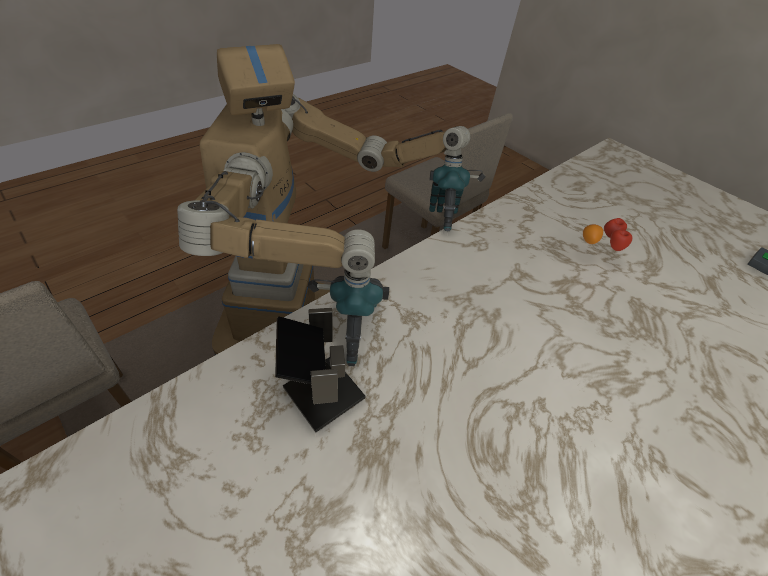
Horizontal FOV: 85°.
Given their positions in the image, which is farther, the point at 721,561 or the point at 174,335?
the point at 174,335

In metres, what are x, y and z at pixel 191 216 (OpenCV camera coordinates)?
(-0.378, -0.140, 0.821)

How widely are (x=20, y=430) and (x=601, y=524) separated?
1.630 meters

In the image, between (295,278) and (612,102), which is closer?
(295,278)

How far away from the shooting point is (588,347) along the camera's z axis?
1149 mm

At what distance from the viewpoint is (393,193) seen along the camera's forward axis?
233.5 centimetres

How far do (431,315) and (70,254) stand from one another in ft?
7.734

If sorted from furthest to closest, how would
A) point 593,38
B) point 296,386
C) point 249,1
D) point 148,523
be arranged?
point 249,1 > point 593,38 > point 296,386 > point 148,523

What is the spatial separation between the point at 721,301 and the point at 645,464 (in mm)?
707

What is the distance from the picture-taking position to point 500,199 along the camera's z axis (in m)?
1.596

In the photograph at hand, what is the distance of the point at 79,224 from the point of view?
8.607ft

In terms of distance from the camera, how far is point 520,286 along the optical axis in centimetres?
128.7

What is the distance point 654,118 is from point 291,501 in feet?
10.659

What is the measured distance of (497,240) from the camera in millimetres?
1428

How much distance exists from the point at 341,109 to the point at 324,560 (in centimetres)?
393.9

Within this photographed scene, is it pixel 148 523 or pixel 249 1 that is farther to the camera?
pixel 249 1

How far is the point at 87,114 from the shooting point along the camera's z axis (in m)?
3.358

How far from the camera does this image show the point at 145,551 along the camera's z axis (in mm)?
748

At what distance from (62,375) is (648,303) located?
1810 millimetres

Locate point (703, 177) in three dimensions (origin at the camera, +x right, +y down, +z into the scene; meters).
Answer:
(2.119, -0.733, 2.773)

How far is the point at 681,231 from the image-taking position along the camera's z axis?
61.30 inches

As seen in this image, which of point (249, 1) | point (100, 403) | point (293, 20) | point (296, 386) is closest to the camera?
point (296, 386)

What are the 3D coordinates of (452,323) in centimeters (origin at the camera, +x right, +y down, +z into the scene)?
(19.1, 9.9, 116.4)
